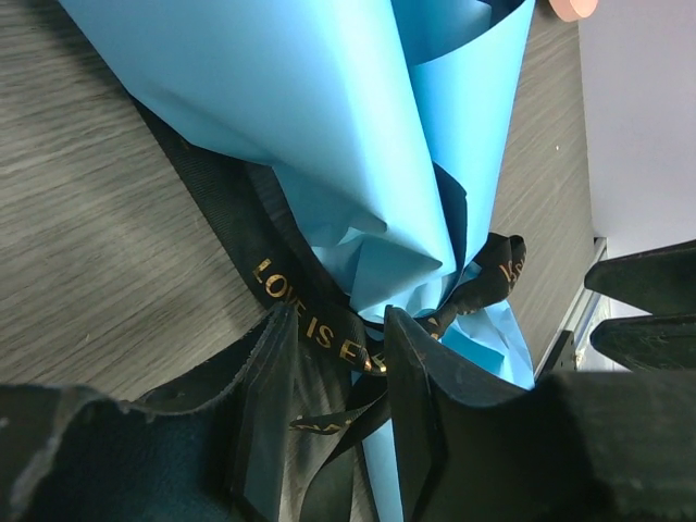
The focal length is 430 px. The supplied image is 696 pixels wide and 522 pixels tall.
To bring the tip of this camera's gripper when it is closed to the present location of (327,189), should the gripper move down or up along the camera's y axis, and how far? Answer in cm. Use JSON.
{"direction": "up", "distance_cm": 4.0}

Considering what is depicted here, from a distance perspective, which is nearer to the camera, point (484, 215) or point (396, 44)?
point (396, 44)

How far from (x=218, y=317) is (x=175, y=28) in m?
0.102

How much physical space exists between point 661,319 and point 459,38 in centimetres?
12.3

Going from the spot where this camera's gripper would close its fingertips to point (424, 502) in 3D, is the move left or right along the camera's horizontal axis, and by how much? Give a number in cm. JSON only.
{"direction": "right", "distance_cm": 1.8}

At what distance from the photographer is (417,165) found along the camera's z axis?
12.5cm

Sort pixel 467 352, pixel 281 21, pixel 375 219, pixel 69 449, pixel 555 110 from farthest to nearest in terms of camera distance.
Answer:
pixel 555 110 > pixel 467 352 > pixel 375 219 > pixel 281 21 > pixel 69 449

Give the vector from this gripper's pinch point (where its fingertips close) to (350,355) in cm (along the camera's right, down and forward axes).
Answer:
(0.4, 1.7, 1.3)

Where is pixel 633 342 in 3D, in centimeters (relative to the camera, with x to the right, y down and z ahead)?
(10.7, 3.0, 15.9)

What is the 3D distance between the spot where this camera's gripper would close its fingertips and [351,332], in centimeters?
1.5

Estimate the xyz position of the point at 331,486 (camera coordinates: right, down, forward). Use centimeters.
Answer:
(-0.9, 10.9, 20.8)

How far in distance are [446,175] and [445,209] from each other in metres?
0.014

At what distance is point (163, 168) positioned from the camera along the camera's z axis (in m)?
0.147

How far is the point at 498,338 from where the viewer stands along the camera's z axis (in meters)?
0.206

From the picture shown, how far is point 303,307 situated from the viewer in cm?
17.4

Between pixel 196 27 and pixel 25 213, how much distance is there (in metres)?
0.073

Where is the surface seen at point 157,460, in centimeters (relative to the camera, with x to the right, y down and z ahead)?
(-2.2, 2.2, 4.8)

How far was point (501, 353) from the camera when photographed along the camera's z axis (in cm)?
19.7

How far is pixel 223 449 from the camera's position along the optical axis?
0.061m

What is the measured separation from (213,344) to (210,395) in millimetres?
98

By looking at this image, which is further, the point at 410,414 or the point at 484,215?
the point at 484,215

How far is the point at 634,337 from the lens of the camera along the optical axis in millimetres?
158

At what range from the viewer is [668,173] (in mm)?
526

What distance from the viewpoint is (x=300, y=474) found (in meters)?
0.202

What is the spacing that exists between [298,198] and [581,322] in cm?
52.5

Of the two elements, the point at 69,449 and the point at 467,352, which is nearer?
the point at 69,449

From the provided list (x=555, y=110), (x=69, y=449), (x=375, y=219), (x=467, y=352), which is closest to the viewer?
(x=69, y=449)
